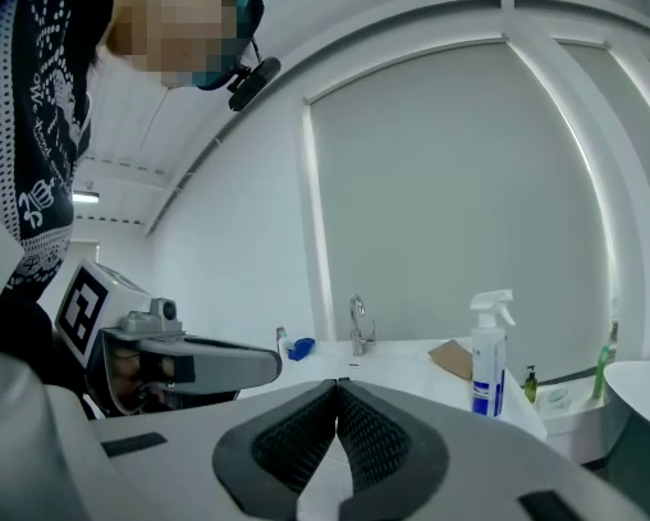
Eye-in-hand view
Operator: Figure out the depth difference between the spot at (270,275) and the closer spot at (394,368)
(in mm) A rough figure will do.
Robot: 530
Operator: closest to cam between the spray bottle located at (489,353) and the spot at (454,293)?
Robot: spray bottle located at (489,353)
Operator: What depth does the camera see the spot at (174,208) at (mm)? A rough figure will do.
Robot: 2319
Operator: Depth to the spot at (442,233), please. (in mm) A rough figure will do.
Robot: 817
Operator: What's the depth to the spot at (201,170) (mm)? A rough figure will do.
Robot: 1931
